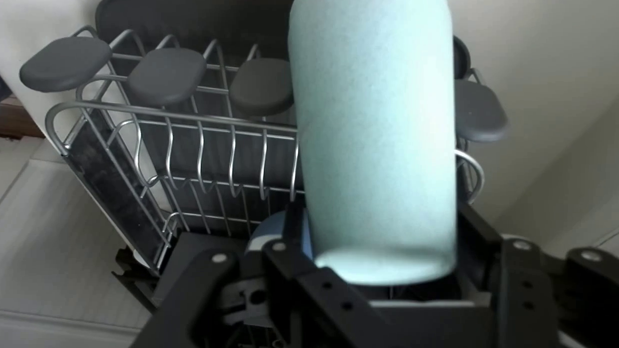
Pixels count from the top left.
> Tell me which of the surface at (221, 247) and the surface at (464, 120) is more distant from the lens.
The surface at (221, 247) is the more distant one.
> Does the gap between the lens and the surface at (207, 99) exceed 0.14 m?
Yes.
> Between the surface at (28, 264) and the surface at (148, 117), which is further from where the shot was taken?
I think the surface at (28, 264).
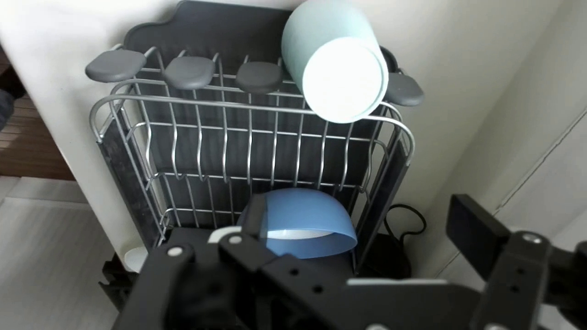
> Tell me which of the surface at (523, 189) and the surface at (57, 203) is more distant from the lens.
The surface at (57, 203) is the more distant one.
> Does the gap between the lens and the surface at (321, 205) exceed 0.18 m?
Yes.
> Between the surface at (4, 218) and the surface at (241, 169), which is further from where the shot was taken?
I think the surface at (4, 218).
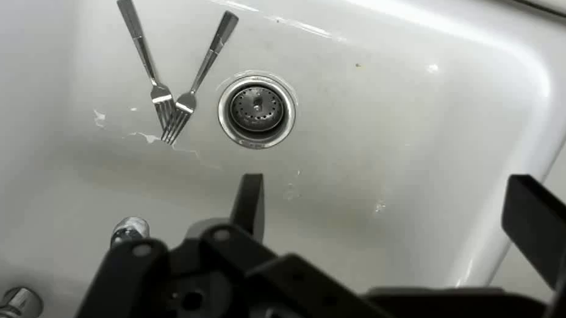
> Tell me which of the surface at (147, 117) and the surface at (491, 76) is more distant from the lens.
The surface at (147, 117) is the more distant one.
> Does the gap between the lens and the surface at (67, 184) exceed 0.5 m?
Yes.
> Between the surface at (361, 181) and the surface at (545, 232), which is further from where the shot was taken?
I think the surface at (361, 181).
